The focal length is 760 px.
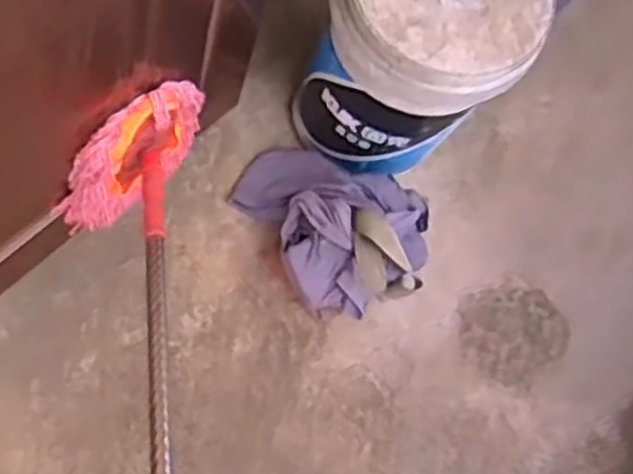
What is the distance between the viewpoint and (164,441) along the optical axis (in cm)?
66.4

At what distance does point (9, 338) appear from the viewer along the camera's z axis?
1.148 metres

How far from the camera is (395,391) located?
4.211 ft

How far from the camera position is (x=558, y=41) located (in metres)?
1.511

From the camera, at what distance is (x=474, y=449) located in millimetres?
1284

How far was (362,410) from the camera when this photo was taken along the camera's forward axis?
1260mm

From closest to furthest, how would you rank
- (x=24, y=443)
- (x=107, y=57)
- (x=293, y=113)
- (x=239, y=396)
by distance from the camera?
(x=107, y=57) → (x=24, y=443) → (x=239, y=396) → (x=293, y=113)

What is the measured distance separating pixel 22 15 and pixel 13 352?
642 mm

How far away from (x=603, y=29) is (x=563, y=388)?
63.2 cm

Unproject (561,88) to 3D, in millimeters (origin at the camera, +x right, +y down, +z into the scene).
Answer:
(413, -256, 1512)

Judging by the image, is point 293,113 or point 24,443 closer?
point 24,443

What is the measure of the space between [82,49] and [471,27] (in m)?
0.542

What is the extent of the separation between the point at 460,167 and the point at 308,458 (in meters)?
0.599

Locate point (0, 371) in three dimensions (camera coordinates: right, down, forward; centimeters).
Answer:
(-50.3, 21.4, 113.2)

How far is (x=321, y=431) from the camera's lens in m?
1.234

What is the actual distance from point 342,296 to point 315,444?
24.1 cm

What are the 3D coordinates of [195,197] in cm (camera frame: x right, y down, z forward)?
(-21.6, -6.9, 133.0)

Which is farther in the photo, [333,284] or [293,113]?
[293,113]

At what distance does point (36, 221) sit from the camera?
3.382 ft

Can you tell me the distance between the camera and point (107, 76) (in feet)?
2.972

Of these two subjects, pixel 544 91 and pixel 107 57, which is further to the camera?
pixel 544 91

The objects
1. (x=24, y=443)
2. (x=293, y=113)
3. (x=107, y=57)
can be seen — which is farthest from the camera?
(x=293, y=113)

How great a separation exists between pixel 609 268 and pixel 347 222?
53.4 centimetres
